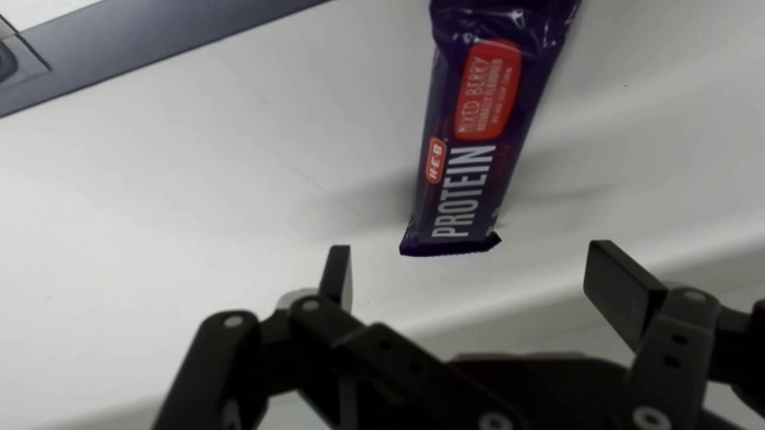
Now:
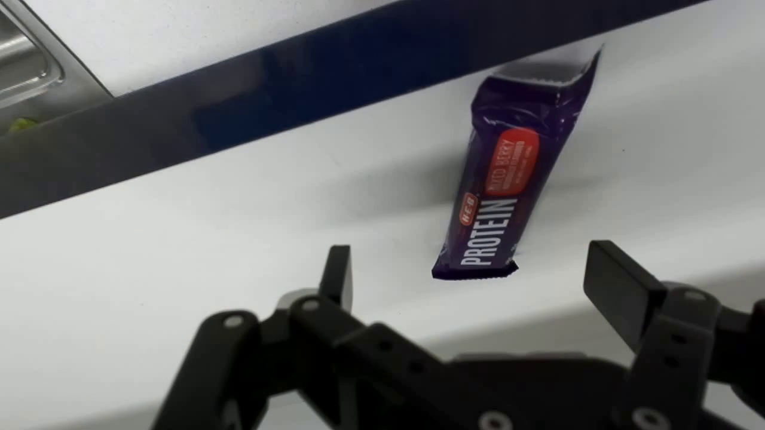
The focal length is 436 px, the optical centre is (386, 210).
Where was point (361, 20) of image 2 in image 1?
out of view
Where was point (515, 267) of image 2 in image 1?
[497, 240]
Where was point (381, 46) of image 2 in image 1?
out of view
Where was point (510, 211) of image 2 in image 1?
[488, 163]
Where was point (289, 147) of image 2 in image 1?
[197, 76]
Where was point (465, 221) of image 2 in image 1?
[432, 177]
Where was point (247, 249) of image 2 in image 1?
[166, 221]
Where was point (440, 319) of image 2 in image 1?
[414, 306]
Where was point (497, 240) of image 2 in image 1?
[474, 203]
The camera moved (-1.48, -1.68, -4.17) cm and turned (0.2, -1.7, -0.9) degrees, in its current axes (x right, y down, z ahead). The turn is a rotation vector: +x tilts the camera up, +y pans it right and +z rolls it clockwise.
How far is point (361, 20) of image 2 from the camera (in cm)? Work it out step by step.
In image 1: out of view, so can't triangulate
Depth by eye ≈ 21.2 cm
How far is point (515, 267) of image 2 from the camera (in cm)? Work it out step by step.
In image 1: (497, 240)
Lens distortion: small
Without the rotation = (497, 240) rotated by (-0.2, 1.7, 0.9) degrees = (510, 244)
Disparity in y = 244 - 267 = -23 px
Pixels from centre = 244 - 210 = 34 px
Depth = (focal length × move down - pixels from centre × move ahead) / disparity = (436 × (-1.68) - 34 × (-4.17)) / (-23) = (-732.48 - (-141.78)) / (-23) = -590.7 / (-23) = 25.7 cm
